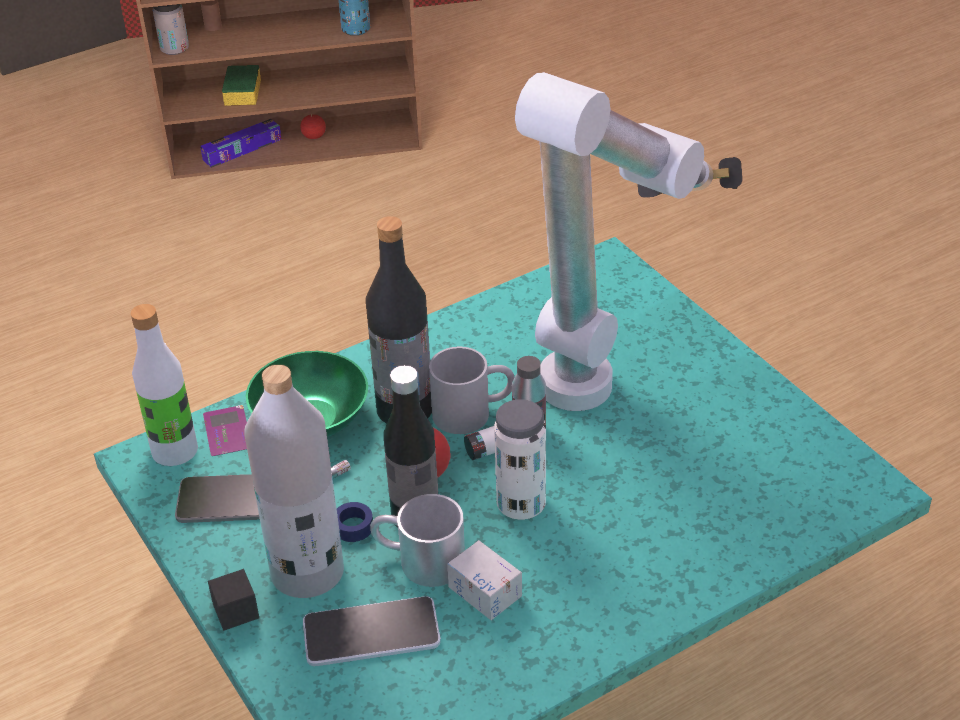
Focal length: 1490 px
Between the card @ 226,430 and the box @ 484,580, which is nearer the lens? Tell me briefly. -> the box
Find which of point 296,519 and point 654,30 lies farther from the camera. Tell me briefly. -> That's point 654,30.
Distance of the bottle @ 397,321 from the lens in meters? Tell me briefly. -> That's 1.84 m.
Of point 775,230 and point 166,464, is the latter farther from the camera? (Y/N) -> N.
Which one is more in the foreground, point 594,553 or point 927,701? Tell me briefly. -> Point 594,553, I think.
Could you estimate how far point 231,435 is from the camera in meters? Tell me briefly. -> Its depth is about 1.95 m.
